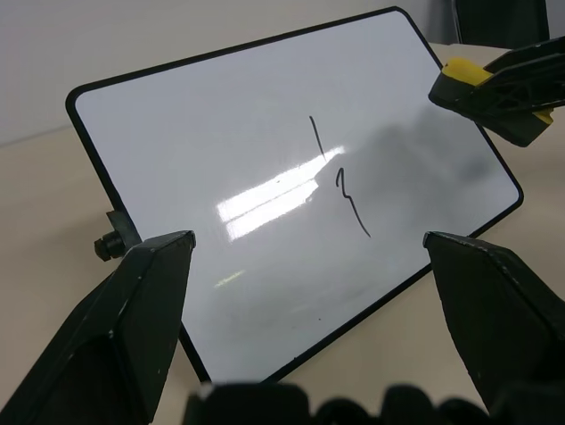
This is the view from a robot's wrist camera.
I want to know how far the spot at pixel x=402, y=157 is from the camera. (Unit: metres) Leave out the unit.
=> 0.267
Distance of the spot at pixel x=285, y=243 relative to the spot at pixel x=402, y=157? (Unit: metres) Leave out the unit.
=> 0.117
closer to camera: the spot at pixel x=467, y=312 or the spot at pixel x=360, y=280?
=> spot at pixel x=467, y=312
Checking: how far is the spot at pixel x=107, y=110 from my camera right now? (Unit: metres) Leave out the unit.
=> 0.197
Give the depth of the spot at pixel x=332, y=96 relative to the camera. (Unit: metres) Leave out the unit.
=> 0.258
camera to the spot at pixel x=285, y=243 distance pls
(Unit: metres) Leave out the unit.
=> 0.220
How much distance separates the camera from the spot at pixel x=204, y=149? (Unit: metres) Leave out the unit.
=> 0.217
